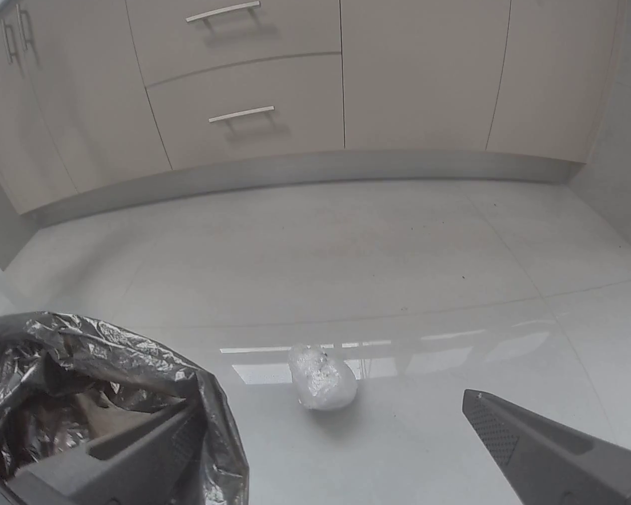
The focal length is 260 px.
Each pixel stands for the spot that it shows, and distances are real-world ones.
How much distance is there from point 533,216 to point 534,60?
1.315 feet

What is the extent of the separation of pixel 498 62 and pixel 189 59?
694 mm

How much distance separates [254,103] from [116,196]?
0.582 m

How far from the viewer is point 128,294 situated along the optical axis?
1.541 feet

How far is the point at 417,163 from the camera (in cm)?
68.3

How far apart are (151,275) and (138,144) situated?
36.0 centimetres

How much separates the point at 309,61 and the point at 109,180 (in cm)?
64.8

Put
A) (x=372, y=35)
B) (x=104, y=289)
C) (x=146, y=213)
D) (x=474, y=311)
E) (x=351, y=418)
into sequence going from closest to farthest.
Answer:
(x=351, y=418) → (x=474, y=311) → (x=372, y=35) → (x=104, y=289) → (x=146, y=213)

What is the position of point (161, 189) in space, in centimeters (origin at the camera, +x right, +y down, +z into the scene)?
(-48.0, -19.9, 73.8)

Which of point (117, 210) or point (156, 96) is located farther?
point (117, 210)

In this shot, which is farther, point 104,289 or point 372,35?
point 104,289

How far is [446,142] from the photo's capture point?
0.583 m

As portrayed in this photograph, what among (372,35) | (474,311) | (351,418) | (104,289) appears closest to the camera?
(351,418)

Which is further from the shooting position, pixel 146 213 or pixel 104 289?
pixel 146 213

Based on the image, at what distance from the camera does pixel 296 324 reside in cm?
38.7

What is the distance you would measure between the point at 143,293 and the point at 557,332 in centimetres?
76.3

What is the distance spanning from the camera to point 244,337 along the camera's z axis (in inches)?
14.81

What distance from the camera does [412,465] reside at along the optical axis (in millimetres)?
221

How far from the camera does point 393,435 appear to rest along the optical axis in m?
0.251

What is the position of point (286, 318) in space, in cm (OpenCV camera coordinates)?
(-4.5, 10.2, 39.7)

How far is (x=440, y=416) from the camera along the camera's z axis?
258mm

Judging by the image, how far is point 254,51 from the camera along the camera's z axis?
0.465m

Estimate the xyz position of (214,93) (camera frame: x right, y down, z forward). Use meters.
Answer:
(-0.231, -0.359, 0.521)
